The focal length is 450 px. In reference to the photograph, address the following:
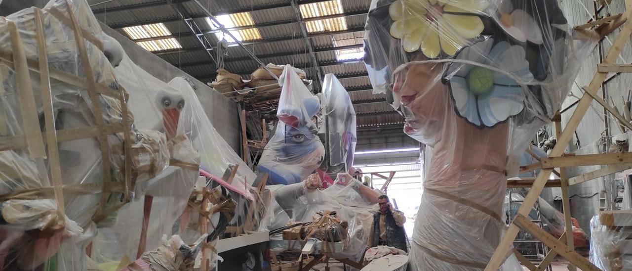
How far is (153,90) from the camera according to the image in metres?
2.81

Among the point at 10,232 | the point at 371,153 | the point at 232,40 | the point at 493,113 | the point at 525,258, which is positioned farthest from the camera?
the point at 371,153

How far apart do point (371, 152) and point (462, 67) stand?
44.5 ft

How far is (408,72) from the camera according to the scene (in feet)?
10.2

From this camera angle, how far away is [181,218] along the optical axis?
371 cm

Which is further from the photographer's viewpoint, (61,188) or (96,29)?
(96,29)

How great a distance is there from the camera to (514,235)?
239cm

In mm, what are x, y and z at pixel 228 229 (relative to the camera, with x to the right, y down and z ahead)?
(-972, 1044, 4984)

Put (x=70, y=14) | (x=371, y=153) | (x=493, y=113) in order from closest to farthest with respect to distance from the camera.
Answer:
(x=70, y=14) → (x=493, y=113) → (x=371, y=153)

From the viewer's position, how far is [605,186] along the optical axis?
772 cm

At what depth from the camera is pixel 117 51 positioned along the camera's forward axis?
7.50 feet

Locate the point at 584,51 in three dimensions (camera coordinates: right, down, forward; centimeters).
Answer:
(187, -59, 311)

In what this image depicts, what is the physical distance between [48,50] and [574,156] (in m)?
2.68

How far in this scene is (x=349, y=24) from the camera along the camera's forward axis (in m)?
10.5

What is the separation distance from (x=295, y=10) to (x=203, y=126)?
6182 mm

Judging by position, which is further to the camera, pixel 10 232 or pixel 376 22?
pixel 376 22

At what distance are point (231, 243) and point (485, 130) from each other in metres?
2.95

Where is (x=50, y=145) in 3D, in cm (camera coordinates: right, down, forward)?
(-99, 4, 166)

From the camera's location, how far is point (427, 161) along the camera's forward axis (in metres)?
3.52

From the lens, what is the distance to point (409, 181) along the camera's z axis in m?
16.5

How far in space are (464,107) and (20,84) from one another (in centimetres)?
241

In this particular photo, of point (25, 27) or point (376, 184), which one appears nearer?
point (25, 27)

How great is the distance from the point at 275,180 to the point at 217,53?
13.6 feet
